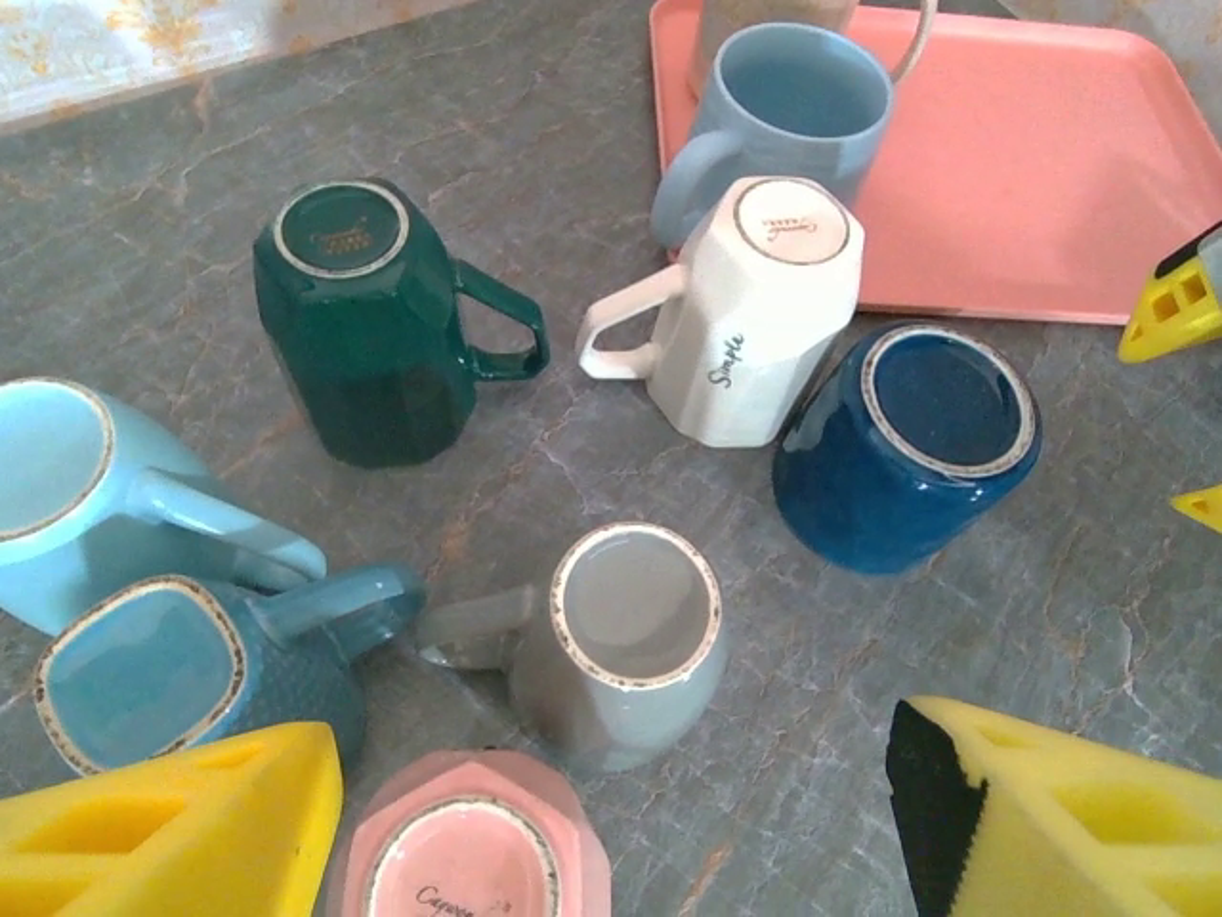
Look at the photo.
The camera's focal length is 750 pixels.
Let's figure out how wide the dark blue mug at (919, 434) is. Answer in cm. 7.8 centimetres
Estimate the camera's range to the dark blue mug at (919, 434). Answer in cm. 28.6 centimetres
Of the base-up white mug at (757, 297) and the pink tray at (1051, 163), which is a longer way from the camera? The pink tray
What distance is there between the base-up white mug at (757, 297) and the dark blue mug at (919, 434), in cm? 8.1 centimetres
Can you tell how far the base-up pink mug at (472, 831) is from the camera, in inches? 7.3 inches
